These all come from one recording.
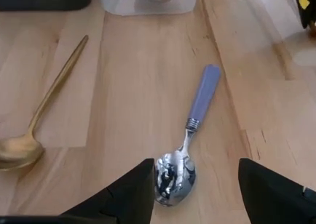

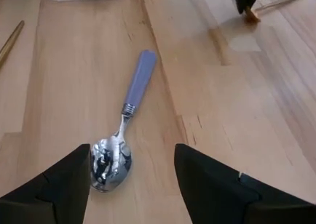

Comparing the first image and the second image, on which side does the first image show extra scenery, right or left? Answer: left
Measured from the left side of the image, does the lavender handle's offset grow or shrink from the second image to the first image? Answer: grow
